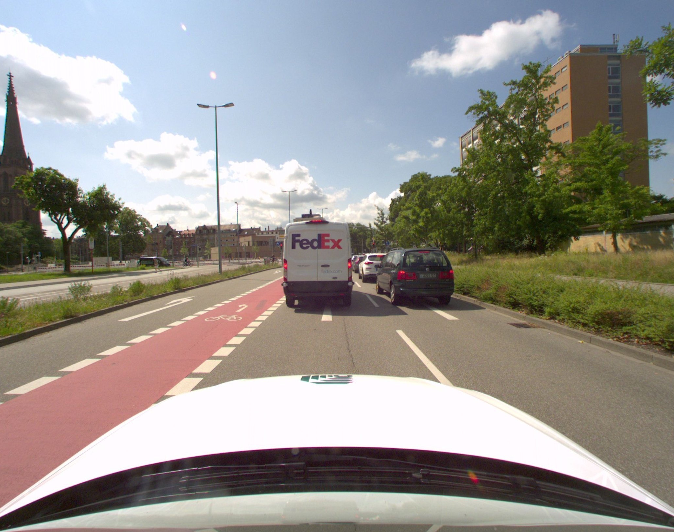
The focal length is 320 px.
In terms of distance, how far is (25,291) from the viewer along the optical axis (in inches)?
721

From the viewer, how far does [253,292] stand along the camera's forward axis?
13.4 m

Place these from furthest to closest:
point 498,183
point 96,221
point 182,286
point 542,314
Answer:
point 96,221 > point 498,183 > point 182,286 > point 542,314

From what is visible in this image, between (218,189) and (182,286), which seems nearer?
(182,286)

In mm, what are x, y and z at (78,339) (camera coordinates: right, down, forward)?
(-4934, 1374, 5854)

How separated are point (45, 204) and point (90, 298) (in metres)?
31.2

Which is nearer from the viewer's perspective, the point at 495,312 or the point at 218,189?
the point at 495,312

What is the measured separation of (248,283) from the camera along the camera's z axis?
58.3 feet

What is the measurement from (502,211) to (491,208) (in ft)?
3.77

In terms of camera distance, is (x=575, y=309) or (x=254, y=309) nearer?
(x=575, y=309)

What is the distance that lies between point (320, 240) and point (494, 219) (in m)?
22.4

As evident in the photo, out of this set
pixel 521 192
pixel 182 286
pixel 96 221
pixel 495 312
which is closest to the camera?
pixel 495 312

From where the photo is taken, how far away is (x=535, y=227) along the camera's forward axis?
82.4ft

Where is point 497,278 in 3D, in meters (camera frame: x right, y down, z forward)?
(4.79, 0.36, 9.82)

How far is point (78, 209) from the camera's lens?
32.0 meters

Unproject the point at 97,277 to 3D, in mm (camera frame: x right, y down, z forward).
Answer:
(-21203, 1007, 27030)

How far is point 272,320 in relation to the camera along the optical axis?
25.0 ft

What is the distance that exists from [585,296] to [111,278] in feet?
109

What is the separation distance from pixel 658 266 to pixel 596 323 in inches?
365

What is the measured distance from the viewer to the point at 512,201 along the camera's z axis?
91.5 feet

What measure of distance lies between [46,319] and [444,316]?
931 centimetres

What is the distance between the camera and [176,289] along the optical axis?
1381 cm

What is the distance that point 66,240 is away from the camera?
1263 inches
